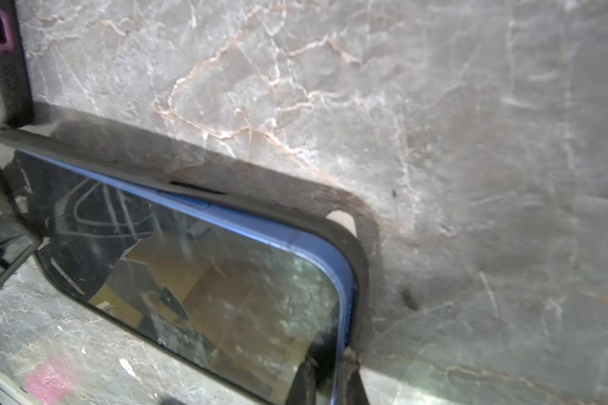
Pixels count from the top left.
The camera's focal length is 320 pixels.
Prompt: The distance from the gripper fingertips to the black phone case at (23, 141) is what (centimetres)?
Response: roughly 12.9 cm

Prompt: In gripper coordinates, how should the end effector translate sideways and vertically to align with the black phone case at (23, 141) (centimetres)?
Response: 10.7 cm left, 5.4 cm up

